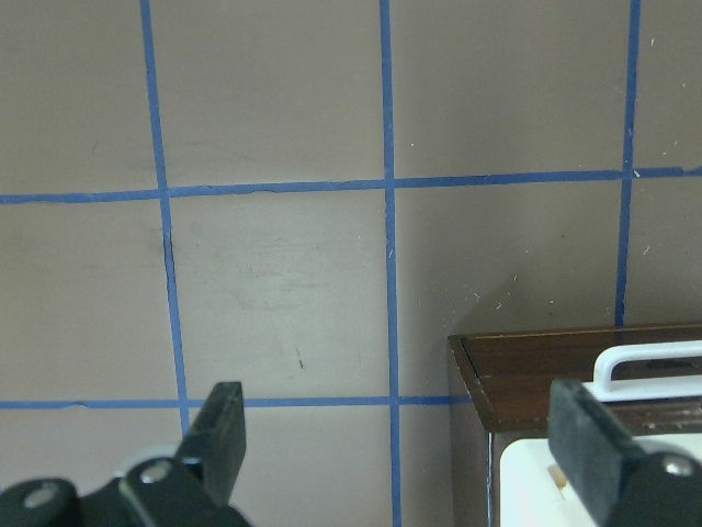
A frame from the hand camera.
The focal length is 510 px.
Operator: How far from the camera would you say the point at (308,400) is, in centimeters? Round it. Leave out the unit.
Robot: 57
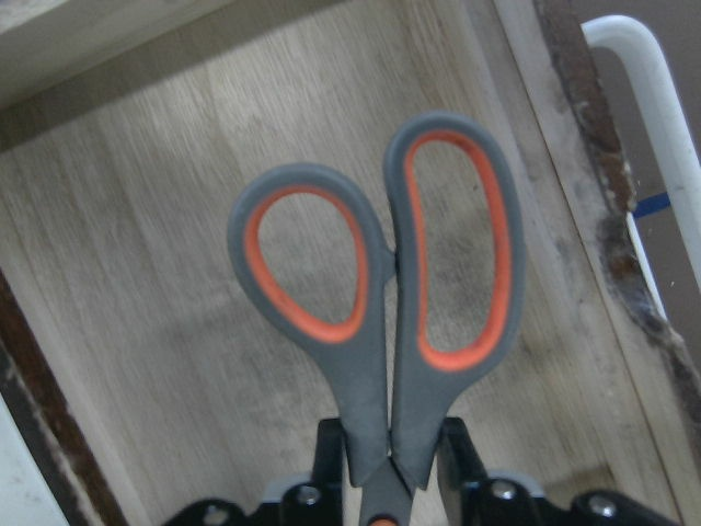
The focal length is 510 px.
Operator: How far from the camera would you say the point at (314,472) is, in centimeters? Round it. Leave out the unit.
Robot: 13
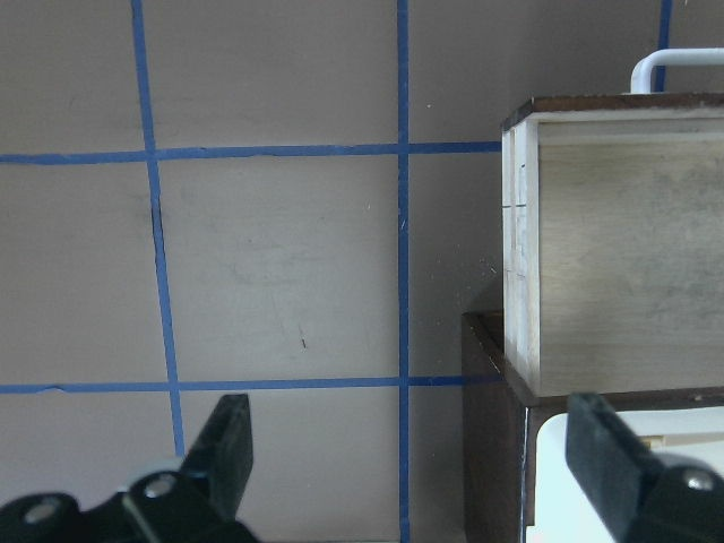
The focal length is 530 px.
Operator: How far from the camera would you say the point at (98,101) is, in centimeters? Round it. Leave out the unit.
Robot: 49
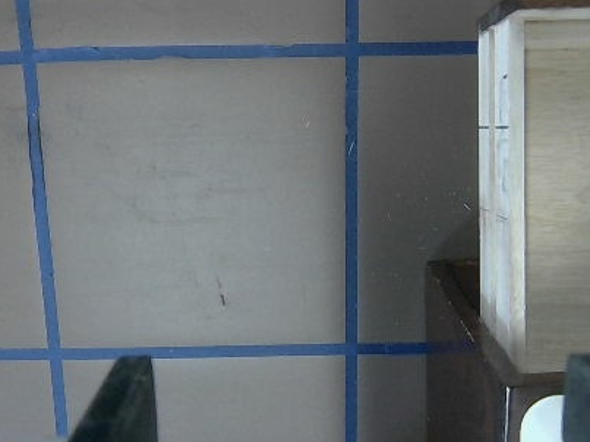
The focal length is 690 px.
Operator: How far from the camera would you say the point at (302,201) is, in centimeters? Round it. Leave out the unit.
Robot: 52
